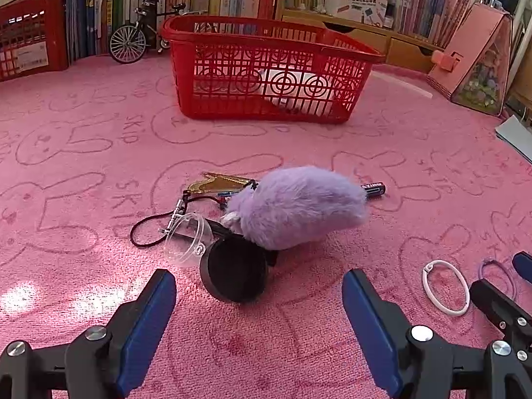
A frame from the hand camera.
With respect to the red crate @ 234,67, where is the purple plush in depth from the camera: farther or closer?
closer

Ignoring left and right, is the purple plush up or down from the red crate @ 234,67 in the picture?
down

